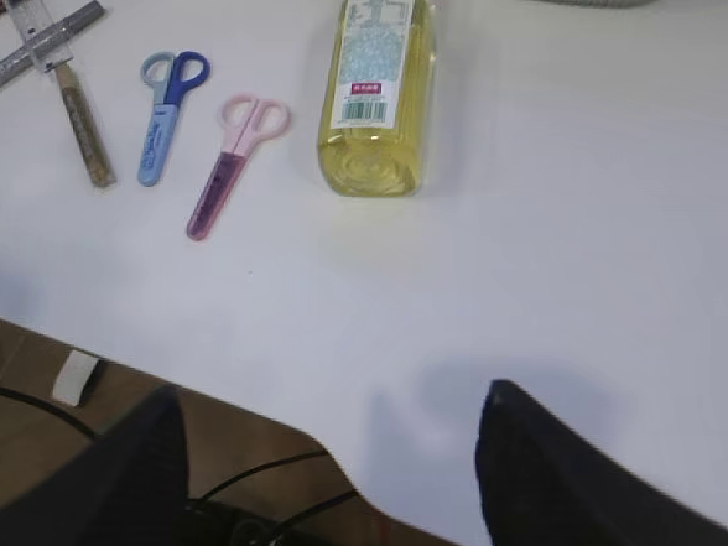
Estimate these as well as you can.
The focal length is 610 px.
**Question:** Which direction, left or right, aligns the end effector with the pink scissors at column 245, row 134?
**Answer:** left

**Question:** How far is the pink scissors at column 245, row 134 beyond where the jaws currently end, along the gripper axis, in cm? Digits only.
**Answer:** 33.4

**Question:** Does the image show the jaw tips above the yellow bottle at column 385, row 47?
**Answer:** no

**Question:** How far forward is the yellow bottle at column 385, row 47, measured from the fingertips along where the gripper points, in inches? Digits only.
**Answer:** 11.4

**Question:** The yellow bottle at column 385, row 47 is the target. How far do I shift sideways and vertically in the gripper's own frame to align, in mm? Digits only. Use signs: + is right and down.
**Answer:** [40, -45]

